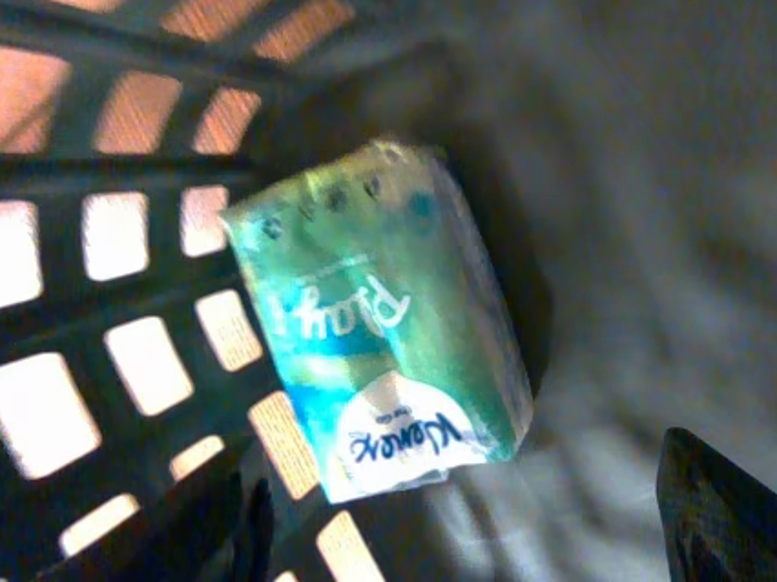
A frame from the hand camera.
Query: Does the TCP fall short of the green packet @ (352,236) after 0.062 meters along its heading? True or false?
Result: False
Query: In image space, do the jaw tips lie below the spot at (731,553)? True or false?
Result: False.
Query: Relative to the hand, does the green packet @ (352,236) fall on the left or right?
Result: From what I can see, left.
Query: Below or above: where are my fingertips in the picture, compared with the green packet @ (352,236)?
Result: The fingertips appear below the green packet @ (352,236) in the picture.
